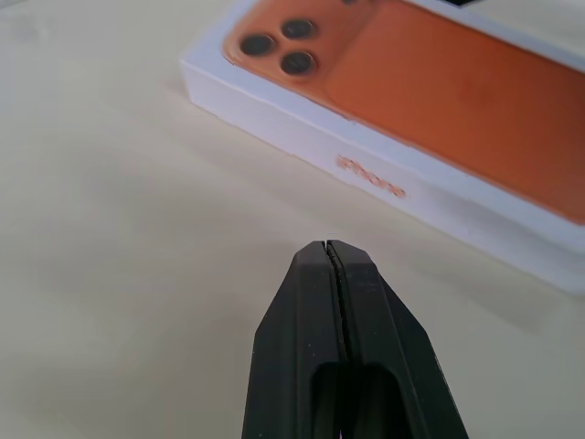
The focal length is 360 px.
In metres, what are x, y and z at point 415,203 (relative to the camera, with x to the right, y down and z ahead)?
(0.043, -0.006, 0.127)

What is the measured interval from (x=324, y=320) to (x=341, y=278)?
0.012 metres

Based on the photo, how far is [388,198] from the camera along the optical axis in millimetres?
131

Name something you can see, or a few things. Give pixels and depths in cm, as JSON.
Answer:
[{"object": "box", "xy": [366, 170], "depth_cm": 12.7}]

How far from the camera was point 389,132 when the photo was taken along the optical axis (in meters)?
0.122

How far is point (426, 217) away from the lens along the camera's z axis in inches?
5.07

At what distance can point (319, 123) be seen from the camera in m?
0.124

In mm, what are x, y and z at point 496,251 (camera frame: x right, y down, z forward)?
(71, 11, 125)

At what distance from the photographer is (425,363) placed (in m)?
0.059

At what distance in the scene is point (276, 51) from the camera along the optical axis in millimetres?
135

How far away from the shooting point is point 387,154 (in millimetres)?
119

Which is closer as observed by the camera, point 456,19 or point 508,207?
point 508,207

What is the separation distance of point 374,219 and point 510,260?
0.049 meters

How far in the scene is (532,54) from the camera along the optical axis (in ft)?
0.456

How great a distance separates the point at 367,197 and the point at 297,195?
0.085 ft

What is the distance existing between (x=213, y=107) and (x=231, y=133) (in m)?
0.013
